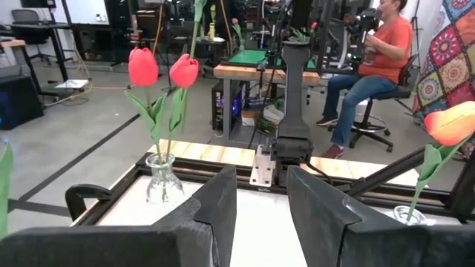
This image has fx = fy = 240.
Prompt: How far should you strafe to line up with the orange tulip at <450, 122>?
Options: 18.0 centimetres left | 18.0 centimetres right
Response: 18.0 centimetres right

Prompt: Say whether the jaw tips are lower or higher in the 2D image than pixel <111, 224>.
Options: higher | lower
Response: higher

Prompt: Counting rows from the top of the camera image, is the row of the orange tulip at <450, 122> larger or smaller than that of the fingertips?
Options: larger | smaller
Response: smaller

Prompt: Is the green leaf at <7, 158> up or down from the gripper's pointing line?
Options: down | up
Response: down

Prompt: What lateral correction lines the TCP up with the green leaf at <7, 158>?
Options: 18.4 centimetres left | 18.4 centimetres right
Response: 18.4 centimetres left

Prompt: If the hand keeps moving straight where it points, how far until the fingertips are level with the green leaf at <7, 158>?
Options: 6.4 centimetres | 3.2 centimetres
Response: 6.4 centimetres

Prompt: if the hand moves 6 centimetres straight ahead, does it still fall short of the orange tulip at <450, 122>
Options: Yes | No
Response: Yes

